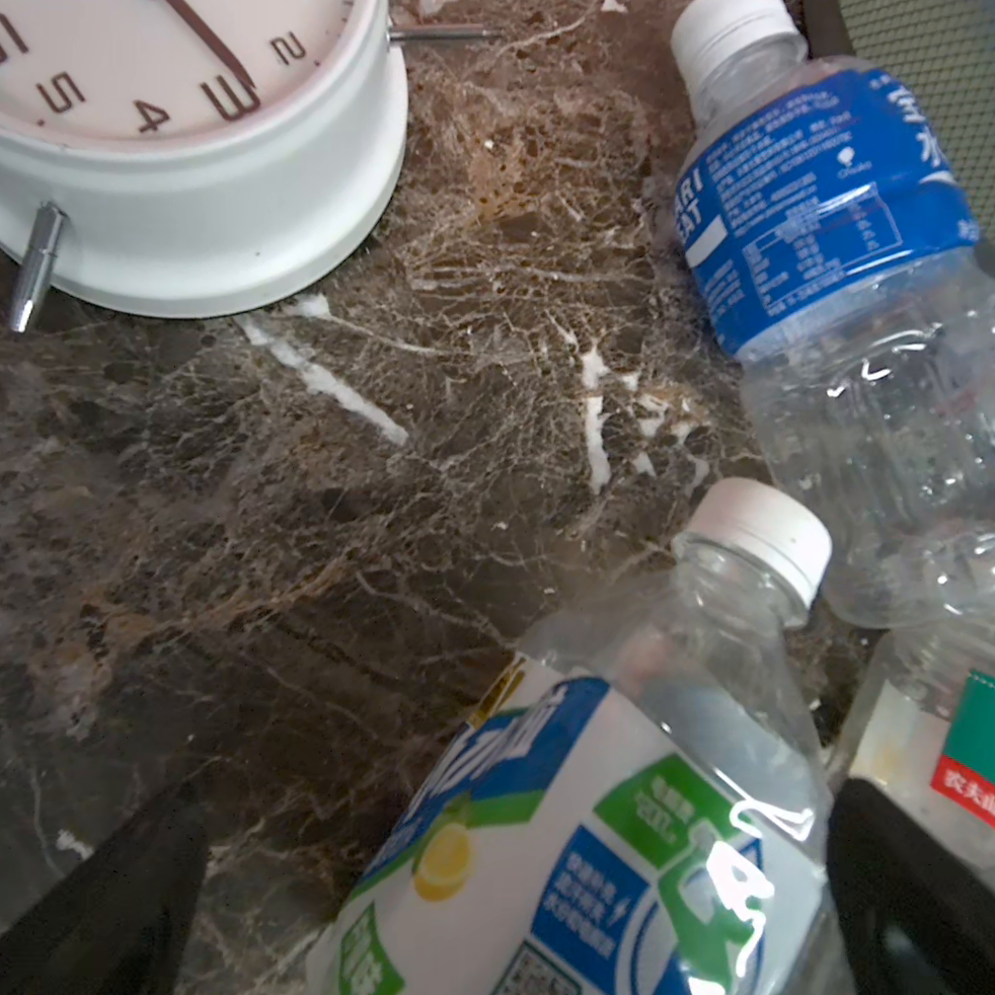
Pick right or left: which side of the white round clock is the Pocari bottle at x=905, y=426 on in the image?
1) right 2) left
1) right
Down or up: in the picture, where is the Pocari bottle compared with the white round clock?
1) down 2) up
1) down
